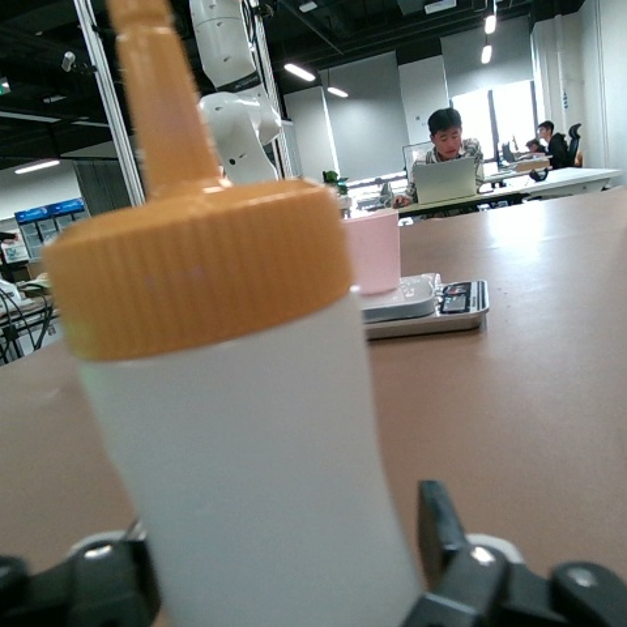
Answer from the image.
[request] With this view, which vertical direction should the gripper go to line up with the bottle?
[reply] up
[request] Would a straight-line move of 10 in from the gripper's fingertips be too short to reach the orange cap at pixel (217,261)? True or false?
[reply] false
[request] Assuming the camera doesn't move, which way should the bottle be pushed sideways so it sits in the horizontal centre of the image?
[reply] right
